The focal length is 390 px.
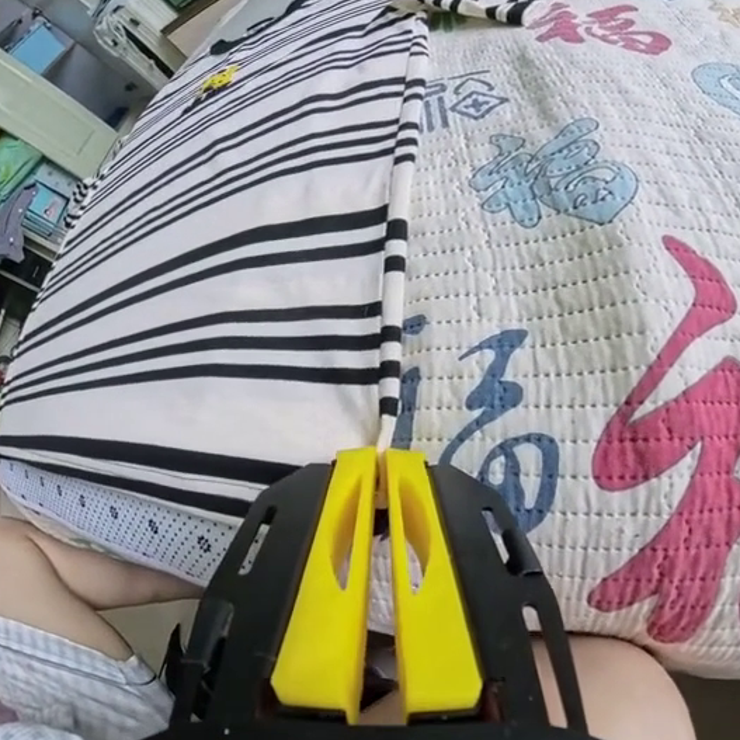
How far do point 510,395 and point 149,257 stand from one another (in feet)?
1.307

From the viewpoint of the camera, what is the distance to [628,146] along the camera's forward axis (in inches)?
8.66

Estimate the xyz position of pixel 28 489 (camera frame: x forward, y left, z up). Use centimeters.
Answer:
(42.3, 49.1, -13.9)

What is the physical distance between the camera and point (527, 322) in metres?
0.215

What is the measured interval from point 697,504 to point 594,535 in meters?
0.055

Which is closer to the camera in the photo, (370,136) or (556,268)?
(556,268)

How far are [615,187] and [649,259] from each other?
57 millimetres

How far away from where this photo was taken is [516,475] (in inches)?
7.31

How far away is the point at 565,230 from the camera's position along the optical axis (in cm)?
21.9

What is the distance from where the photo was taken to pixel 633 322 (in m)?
0.179

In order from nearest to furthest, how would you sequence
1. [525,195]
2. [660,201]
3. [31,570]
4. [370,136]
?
[660,201] → [525,195] → [370,136] → [31,570]

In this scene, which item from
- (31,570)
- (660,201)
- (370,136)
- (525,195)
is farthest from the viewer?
(31,570)

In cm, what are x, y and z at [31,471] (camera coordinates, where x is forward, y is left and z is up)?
(41.1, 46.4, -10.9)

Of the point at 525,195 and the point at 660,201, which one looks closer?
the point at 660,201

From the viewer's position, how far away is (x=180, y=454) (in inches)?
10.31

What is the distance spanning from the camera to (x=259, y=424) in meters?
0.249

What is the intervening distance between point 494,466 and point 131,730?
0.486 m

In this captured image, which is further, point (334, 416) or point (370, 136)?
point (370, 136)

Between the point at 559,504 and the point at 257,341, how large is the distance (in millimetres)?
218

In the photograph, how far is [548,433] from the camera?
0.605ft

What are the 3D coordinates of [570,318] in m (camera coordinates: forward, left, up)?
(0.201, -0.108, 0.032)

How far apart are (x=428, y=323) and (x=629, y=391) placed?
118mm

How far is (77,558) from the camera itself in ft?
1.674
